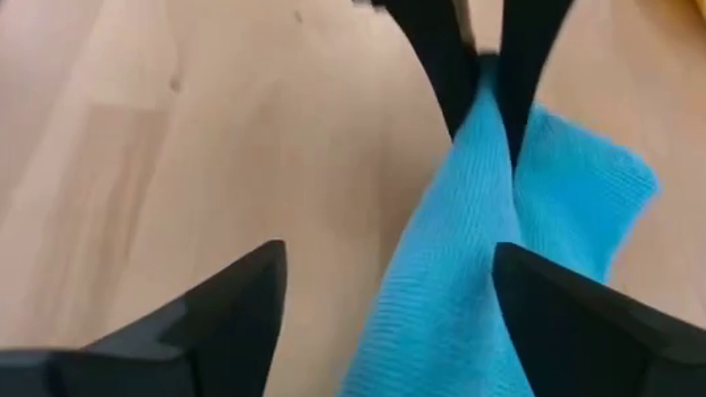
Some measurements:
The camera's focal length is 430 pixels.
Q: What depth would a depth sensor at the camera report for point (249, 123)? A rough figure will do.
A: 20 centimeters
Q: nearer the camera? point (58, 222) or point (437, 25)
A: point (437, 25)
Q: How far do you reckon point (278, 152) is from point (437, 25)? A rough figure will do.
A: 9 centimeters
